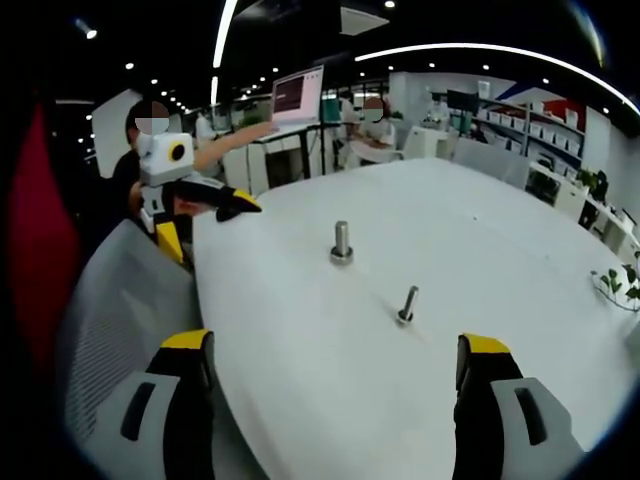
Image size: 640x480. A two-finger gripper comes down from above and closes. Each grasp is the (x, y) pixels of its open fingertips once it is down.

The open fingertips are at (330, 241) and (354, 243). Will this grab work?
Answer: Yes

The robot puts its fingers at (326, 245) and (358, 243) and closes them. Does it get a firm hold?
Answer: Yes

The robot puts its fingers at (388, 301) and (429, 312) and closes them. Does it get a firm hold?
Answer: Yes

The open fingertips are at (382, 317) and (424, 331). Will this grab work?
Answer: No

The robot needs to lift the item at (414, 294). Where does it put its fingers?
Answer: [[394, 297], [423, 315]]

